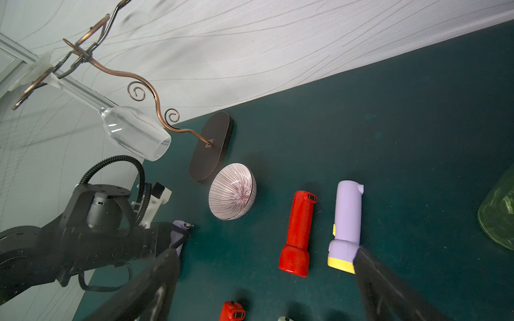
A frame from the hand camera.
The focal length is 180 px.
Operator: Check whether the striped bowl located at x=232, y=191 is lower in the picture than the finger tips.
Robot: No.
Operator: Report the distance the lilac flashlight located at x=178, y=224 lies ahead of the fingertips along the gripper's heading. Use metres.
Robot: About 0.24 m.
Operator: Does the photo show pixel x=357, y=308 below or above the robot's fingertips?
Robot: Below.
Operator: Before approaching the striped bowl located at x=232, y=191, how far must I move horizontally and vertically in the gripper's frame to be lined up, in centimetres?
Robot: Left 7 cm, down 17 cm.
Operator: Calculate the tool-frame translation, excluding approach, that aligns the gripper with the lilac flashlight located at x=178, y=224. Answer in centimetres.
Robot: Left 20 cm, down 23 cm.
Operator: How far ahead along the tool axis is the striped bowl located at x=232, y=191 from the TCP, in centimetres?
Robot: About 28 cm.
